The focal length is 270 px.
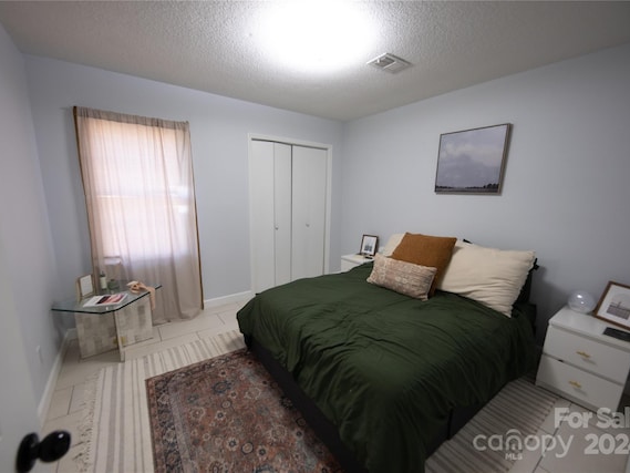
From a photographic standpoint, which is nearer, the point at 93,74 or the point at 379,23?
the point at 379,23

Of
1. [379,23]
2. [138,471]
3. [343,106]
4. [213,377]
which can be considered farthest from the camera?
[343,106]

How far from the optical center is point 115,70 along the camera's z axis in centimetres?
228

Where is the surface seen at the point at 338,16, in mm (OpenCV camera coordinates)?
(134, -1272, 1541)

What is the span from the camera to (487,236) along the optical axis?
249 cm

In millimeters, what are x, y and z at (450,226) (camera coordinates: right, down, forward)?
(1390, -102, 2751)

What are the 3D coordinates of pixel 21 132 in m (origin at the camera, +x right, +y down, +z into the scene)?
(-2.02, -0.72, 1.84)

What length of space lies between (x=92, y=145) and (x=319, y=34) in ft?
6.66

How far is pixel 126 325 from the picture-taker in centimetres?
227

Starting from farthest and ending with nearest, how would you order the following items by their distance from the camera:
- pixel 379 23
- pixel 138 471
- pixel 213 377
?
pixel 213 377 → pixel 379 23 → pixel 138 471

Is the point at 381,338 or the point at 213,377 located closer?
the point at 381,338

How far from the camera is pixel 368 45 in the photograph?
72.2 inches

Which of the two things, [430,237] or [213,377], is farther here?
[430,237]

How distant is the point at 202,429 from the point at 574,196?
2989 mm

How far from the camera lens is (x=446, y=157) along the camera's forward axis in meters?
2.69

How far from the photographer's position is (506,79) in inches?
89.3

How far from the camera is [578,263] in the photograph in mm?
2012

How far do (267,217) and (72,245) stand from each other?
1898 mm

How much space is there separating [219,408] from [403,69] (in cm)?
282

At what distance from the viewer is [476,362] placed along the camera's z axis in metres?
1.50

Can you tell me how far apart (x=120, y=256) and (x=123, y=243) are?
0.41ft

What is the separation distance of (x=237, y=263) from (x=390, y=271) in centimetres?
188

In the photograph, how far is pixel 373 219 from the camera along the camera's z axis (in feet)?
11.7
